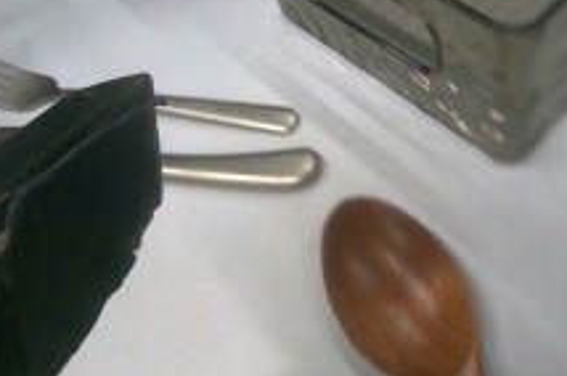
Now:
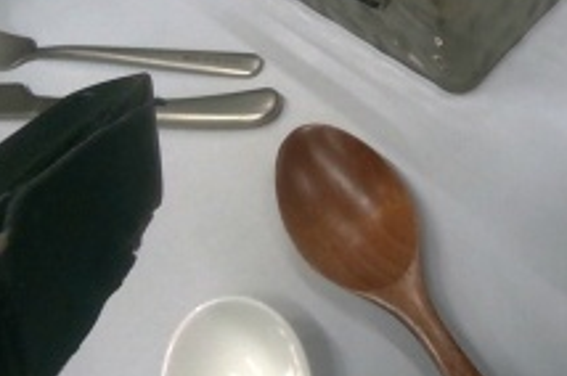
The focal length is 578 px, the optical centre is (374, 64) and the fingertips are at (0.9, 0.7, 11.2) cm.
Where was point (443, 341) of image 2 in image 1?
out of view
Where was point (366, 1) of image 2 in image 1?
[416, 65]
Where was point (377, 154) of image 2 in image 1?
[428, 232]
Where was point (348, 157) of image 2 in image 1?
[399, 235]
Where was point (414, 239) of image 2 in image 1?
[471, 330]
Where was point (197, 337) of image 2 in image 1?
out of view
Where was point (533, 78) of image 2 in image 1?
out of view
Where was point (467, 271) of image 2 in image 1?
[526, 366]
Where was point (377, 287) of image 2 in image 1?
out of view
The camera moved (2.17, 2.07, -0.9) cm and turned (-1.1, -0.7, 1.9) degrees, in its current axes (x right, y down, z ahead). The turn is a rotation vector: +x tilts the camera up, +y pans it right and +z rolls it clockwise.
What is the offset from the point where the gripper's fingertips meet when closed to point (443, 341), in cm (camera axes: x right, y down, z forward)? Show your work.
Match in image 1: out of view, so can't triangulate
Depth ≈ 16.7 cm
Right of the camera = (x − centre x) × depth ÷ focal length = (443 − 374) × 16.7 ÷ 578 = 2.0 cm
Down from the camera = (y − centre y) × depth ÷ focal length = (341 − 64) × 16.7 ÷ 578 = 8.0 cm
Offset = (right, down, depth) − fingertips = (2.0, 8.0, 16.7) − (0.9, 0.7, 11.2) = (1.1, 7.3, 5.5) cm
If I closed now, would that point be between the fingertips? no
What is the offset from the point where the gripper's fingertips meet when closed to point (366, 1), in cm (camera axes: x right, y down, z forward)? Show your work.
Match in image 1: (416, 65)
Lens distortion: small
With the camera's turn undone = (416, 65) rotated by (1.1, 0.7, -1.9) degrees = (423, 52)
Disparity in x = 423 − 366 = 57 px
Pixels from centre = 423 − 374 = 49 px
Depth = (focal length × move right − pixels from centre × move ahead) ÷ disparity = (578 × 2.17 − 49 × (-0.9)) ÷ 57 = (1254.26 − (-44.1)) ÷ 57 = 1298.36 ÷ 57 = 22.8 cm
Right of the camera = (x − centre x) × depth ÷ focal length = (366 − 374) × 22.8 ÷ 578 = -0.3 cm
Down from the camera = (y − centre y) × depth ÷ focal length = (1 − 64) × 22.8 ÷ 578 = -2.5 cm
Offset = (right, down, depth) − fingertips = (-0.3, -2.5, 22.8) − (0.9, 0.7, 11.2) = (-1.2, -3.2, 11.6) cm
If I closed now, would that point be between the fingertips? no
